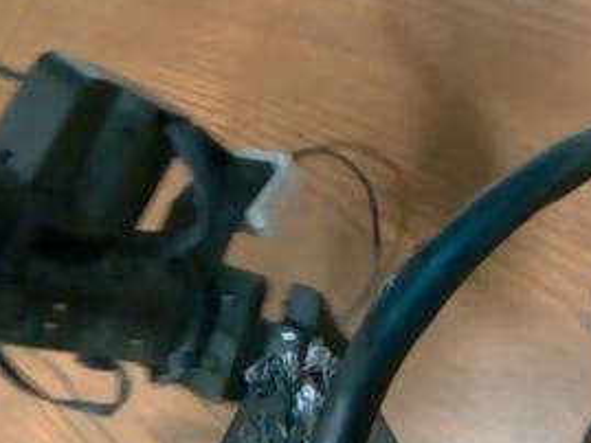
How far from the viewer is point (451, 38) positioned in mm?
559

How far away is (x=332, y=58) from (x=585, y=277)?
281 millimetres

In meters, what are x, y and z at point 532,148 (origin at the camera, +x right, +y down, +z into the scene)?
(0.168, -0.053, 0.504)

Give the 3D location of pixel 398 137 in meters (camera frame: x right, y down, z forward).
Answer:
(0.081, -0.067, 0.562)

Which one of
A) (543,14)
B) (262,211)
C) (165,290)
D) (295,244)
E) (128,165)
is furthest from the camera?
(295,244)

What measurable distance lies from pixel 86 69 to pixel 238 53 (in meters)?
0.41

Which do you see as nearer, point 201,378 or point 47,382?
point 201,378

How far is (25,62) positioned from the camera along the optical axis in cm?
85.9

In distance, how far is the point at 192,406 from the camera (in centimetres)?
60.2

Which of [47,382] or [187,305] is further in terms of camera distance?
[47,382]

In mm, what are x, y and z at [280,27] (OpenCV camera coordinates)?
(-14, -182, 656)

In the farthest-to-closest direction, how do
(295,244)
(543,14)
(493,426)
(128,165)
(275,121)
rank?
(275,121)
(295,244)
(543,14)
(493,426)
(128,165)

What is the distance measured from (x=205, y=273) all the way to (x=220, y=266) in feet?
0.03

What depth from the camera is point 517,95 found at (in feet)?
1.70

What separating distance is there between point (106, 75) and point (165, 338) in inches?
5.06

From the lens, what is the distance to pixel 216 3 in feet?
2.33

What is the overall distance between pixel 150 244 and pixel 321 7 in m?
0.37

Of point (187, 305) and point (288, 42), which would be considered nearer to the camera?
point (187, 305)

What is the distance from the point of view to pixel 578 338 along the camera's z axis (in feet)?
1.50

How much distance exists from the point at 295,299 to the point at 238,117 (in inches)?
12.66

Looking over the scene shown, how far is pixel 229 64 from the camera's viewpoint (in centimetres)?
67.9

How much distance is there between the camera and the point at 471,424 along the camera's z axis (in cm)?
48.0

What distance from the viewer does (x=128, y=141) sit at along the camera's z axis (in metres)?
0.29
